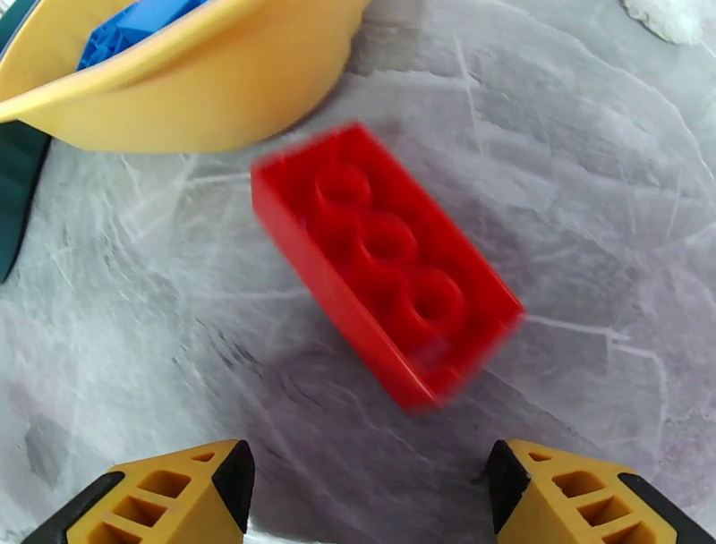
Query: is point (206, 242) further away than 20 centimeters from cam
Reply YES or NO.
Result: NO
Query: Depth reading at the loose red lego at (385, 263)? Reply in plain English.
Result: 8.1 centimeters, roughly.
Query: distance camera point (127, 440)
Reply in plain English.
Result: Maybe 10.5 centimeters.
Query: How far is point (335, 156) from me, looking through this camera? Reply in plain English.
Result: Roughly 9.0 centimeters from the viewpoint.
Query: Point (362, 340) is how far from the camera? Reply in plain English.
Result: I'd say 8.7 centimeters.
Query: how far is it point (285, 208) to the loose red lego at (385, 263)
Reply in plain English.
Result: Estimated: 2.6 centimeters.
